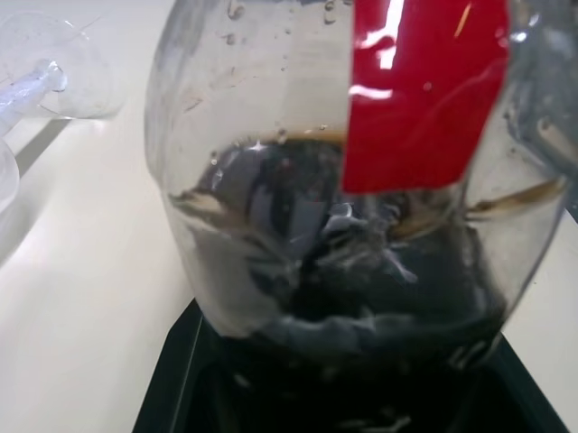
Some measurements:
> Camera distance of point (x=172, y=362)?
63 mm
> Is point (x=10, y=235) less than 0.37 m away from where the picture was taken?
Yes
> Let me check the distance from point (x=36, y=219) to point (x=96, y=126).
88 mm
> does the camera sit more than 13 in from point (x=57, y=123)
No
